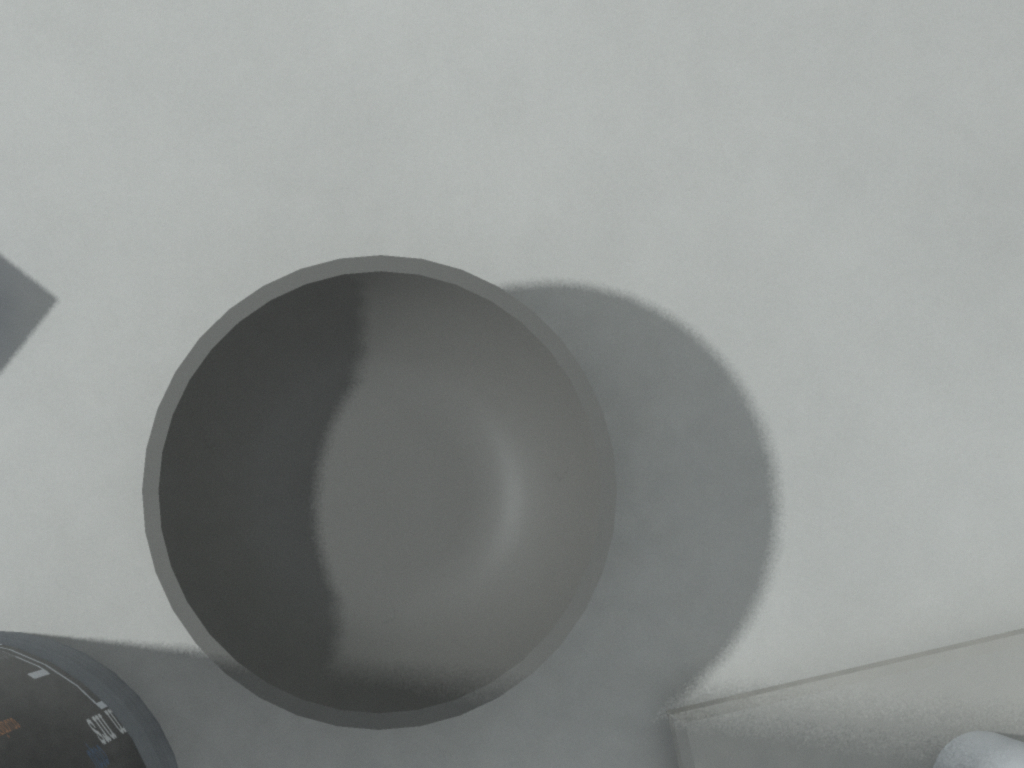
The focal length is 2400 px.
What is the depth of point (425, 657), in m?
0.457
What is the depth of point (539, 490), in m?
0.462
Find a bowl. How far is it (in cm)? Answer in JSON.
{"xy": [379, 492], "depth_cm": 46.6}
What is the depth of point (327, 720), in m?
0.438
